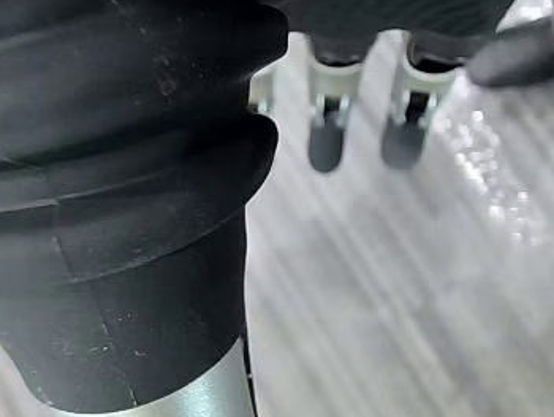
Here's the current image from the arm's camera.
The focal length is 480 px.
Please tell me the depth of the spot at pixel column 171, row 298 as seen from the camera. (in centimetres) 6.7 centimetres
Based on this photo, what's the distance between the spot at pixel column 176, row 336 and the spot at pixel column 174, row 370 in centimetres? 0.5 centimetres
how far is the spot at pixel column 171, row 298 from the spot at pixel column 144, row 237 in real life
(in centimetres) 1.2 centimetres
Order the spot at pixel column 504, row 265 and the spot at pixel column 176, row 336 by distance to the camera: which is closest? the spot at pixel column 176, row 336
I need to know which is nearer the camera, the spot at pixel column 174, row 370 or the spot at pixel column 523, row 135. the spot at pixel column 174, row 370
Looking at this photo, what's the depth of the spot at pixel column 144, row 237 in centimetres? 5.9 centimetres
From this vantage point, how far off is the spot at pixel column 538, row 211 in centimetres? 54.7 centimetres
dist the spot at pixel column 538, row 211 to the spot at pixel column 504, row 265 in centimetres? 7.1 centimetres
